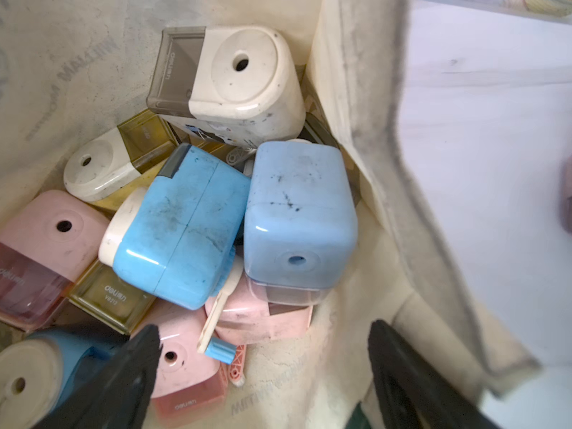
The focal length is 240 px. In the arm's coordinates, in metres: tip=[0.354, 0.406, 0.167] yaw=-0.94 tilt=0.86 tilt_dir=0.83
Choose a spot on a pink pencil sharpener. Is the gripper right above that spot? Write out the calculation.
Pink pencil sharpener: at (13, 279)
Going straight down, the gripper lands at: (290, 327)
Gap right in the image ≈ -0.167 m
Gap up in the image ≈ 0.025 m
Image right, in the arm's axes = (cos(yaw), sin(yaw)) = (cos(-0.94), sin(-0.94)) = (0.590, -0.808)
Image up, in the arm's axes = (-sin(yaw), cos(yaw)) = (0.808, 0.590)
Move = gap right × image right + gap up × image up = -0.167 × (0.590, -0.808) + 0.025 × (0.808, 0.590) = (-0.078, 0.150) m
Goal = tip + move = (0.354, 0.406) + (-0.078, 0.150) = (0.276, 0.556) m
Distance to move = √((-0.078)² + 0.150²) = 0.169 m
Lined up (within 0.02 m)? 0.169 ≥ 0.02, so no
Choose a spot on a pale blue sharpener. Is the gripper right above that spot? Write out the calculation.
Pale blue sharpener: at (301, 221)
Going straight down, the gripper lands at: (290, 327)
Gap right in the image ≈ 0.018 m
Gap up in the image ≈ 0.043 m
Image right, in the arm's axes = (cos(yaw), sin(yaw)) = (cos(-0.94), sin(-0.94)) = (0.590, -0.808)
Image up, in the arm's axes = (-sin(yaw), cos(yaw)) = (0.808, 0.590)
Move = gap right × image right + gap up × image up = 0.018 × (0.590, -0.808) + 0.043 × (0.808, 0.590) = (0.045, 0.011) m
Goal = tip + move = (0.354, 0.406) + (0.045, 0.011) = (0.399, 0.417) m
Distance to move = √(0.045² + 0.011²) = 0.046 m
Lined up (within 0.02 m)? 0.046 ≥ 0.02, so no
